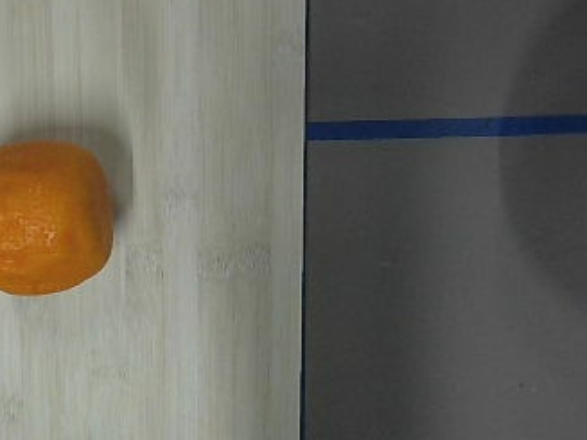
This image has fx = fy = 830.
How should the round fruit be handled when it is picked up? Gently, to avoid bruising it.
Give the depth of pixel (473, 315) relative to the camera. 469 millimeters
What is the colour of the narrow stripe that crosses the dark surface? Dark blue.
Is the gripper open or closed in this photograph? The gripper's fingers are not visible, so its state cannot be determined.
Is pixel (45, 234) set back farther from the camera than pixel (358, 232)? No
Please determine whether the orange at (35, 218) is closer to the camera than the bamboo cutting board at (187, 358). Yes
